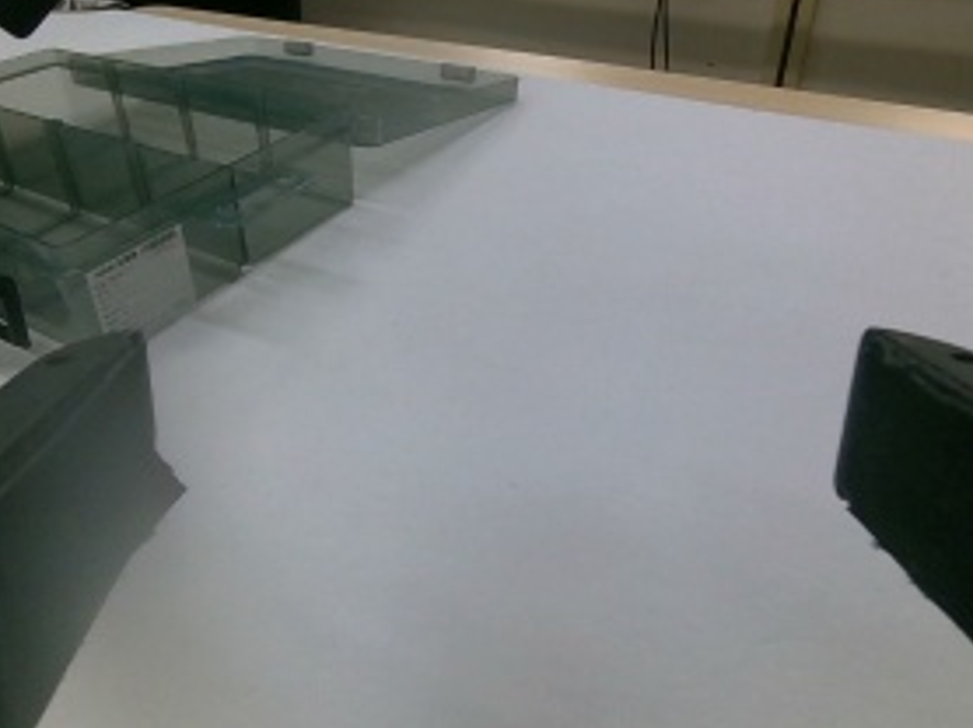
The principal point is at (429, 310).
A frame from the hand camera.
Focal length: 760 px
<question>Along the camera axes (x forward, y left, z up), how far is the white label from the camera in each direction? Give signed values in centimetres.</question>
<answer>23.3, 8.7, 0.4</answer>
